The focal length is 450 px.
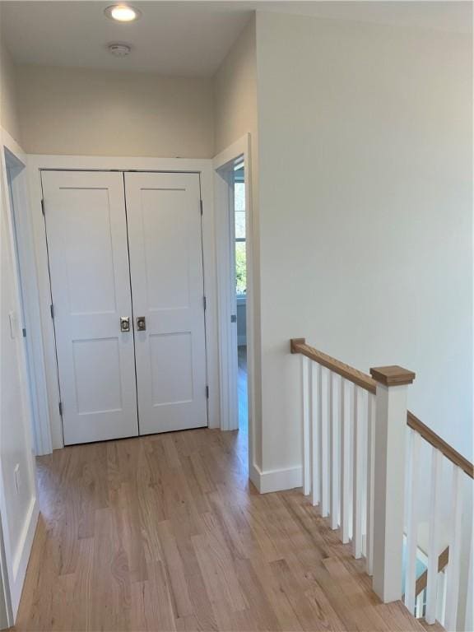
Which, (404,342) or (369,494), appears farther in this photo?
(404,342)

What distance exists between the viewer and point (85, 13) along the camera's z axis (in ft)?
7.56

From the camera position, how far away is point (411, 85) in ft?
8.62

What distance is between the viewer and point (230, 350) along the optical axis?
3557 mm

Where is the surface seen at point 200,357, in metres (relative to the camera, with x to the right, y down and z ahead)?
(-0.29, 0.33, 3.57)

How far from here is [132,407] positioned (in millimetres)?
3463

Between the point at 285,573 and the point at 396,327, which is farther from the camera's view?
the point at 396,327

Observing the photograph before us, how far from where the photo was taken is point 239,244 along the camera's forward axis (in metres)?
6.76

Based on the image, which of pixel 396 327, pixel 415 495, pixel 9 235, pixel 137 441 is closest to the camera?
pixel 415 495

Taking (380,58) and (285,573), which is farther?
(380,58)

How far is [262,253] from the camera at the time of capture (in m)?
2.48

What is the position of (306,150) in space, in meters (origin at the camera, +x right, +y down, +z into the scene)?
(0.38, -0.91, 2.48)

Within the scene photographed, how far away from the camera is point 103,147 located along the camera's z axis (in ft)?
10.3

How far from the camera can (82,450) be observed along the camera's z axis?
3.31 metres

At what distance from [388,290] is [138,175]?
6.21ft

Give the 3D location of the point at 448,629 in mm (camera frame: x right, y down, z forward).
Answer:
(979, 1452, 2102)

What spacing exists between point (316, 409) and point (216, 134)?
81.0 inches

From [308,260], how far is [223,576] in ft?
5.39

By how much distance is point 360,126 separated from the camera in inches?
101

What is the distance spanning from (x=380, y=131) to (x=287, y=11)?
81cm

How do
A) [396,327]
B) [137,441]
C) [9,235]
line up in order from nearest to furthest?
1. [9,235]
2. [396,327]
3. [137,441]

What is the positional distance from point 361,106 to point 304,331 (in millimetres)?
1302

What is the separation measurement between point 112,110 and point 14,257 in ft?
4.49
